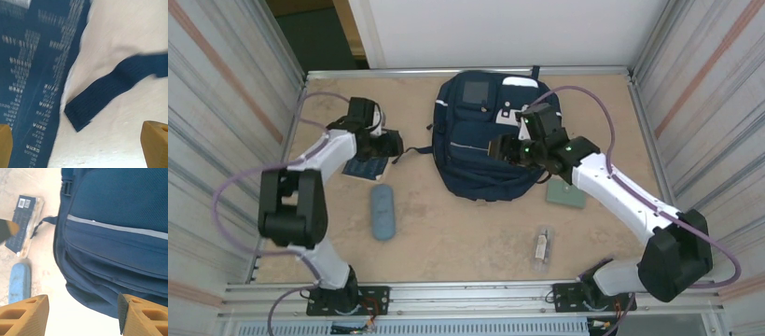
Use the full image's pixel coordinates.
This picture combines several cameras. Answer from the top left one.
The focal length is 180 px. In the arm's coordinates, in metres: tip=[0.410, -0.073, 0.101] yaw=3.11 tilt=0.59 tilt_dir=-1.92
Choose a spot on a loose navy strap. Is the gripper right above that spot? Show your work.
Loose navy strap: pixel (126, 79)
Where the gripper would land: (58, 111)
Gap right in the picture ≈ 0.059 m
Gap up in the picture ≈ 0.028 m
Picture right, in the arm's axes = (cos(yaw), sin(yaw)) = (cos(3.11), sin(3.11)) = (-1.000, 0.032)
Picture up, in the arm's axes = (-sin(yaw), cos(yaw)) = (-0.032, -1.000)
Move = gap right * picture right + gap up * picture up = 0.059 * (-1.000, 0.032) + 0.028 * (-0.032, -1.000) = (-0.060, -0.026) m
Goal = tip + move = (0.410, -0.073) + (-0.060, -0.026) = (0.350, -0.099) m
Distance to move = sqrt((-0.060)^2 + (-0.026)^2) = 0.065 m
Lined up (within 0.02 m)? 0.065 >= 0.02, so no
